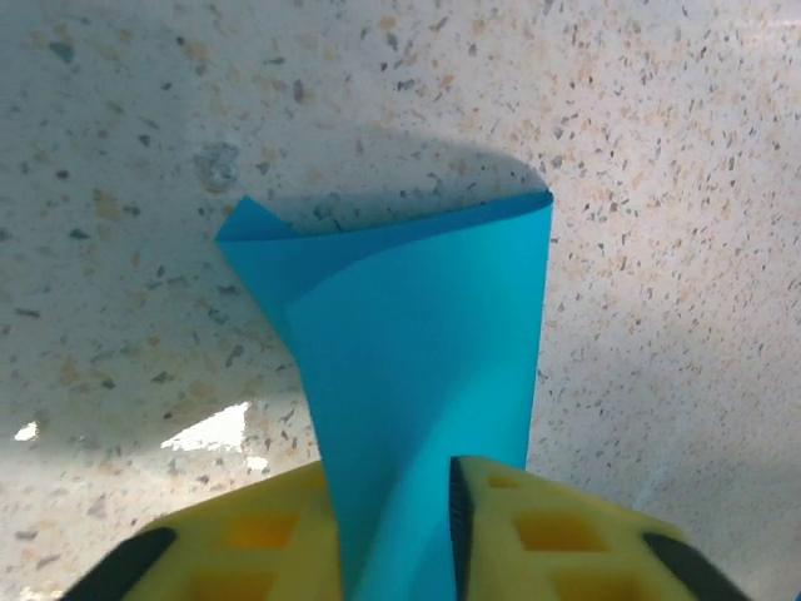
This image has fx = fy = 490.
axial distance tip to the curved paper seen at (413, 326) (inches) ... 1.0
